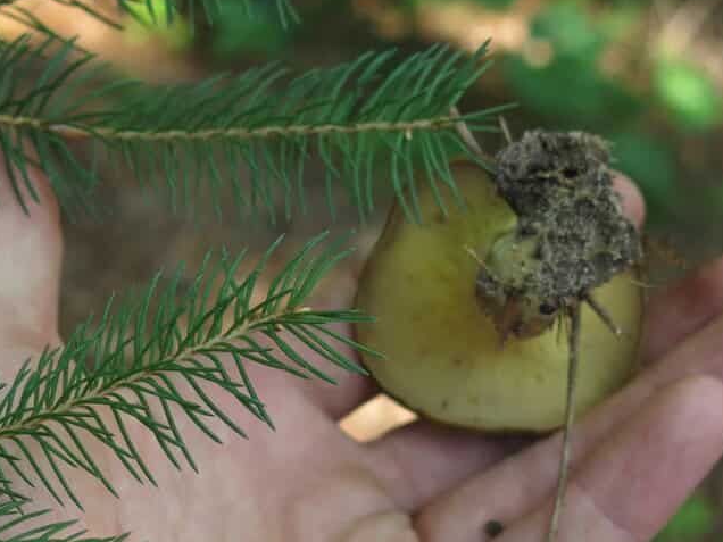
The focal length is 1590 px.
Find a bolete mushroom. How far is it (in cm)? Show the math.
Location: (460, 331)
Edges: (374, 251), (606, 395)
Span in pixels = √((606 − 374)² + (395 − 251)²) = 273 px
Actual span ≈ 4.5 cm
Depth = focal length × actual span / span in pixels = 1590 × 4.5 / 273 = 26.2 cm
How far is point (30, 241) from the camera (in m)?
0.257
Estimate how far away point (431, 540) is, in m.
0.271
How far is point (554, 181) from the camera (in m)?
0.241
